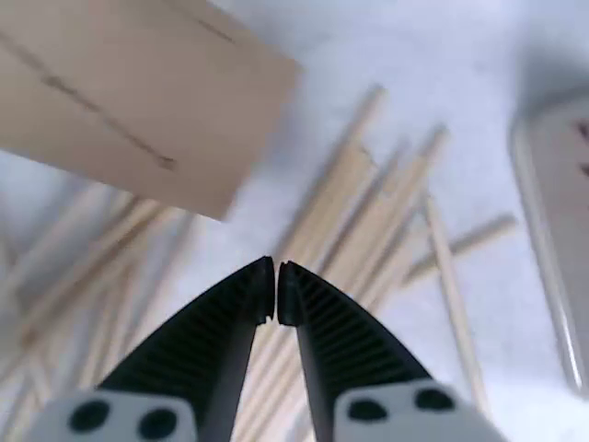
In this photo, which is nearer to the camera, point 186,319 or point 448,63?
point 186,319

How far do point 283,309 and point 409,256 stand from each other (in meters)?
0.07

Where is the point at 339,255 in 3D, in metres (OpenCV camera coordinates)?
(0.014, 0.014, 0.168)

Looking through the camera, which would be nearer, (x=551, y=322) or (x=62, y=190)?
(x=62, y=190)

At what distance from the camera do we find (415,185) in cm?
16.9

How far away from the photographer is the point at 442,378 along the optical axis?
0.18 m

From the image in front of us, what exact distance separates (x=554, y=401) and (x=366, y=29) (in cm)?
18.0

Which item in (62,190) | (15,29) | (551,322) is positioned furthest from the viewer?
(551,322)

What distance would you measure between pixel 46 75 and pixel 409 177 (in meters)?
0.13

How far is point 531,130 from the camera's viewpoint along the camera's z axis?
165 mm

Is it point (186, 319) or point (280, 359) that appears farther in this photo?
point (280, 359)

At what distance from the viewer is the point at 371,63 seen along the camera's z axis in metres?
0.16

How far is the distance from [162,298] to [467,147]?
0.448ft

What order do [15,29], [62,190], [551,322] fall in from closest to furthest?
[15,29]
[62,190]
[551,322]

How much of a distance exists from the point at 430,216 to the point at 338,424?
11.5cm

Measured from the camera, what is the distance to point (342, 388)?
83mm

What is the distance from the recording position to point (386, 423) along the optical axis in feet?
0.24

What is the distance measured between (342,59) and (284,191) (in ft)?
0.18

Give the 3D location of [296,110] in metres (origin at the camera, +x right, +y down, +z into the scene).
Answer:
(-0.003, -0.043, 0.161)

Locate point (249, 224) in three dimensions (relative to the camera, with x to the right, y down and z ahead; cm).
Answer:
(-2.1, 0.1, 16.3)

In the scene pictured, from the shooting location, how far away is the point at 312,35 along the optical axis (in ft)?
0.52

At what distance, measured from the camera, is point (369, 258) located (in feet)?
0.56

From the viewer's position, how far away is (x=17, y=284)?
15.5cm
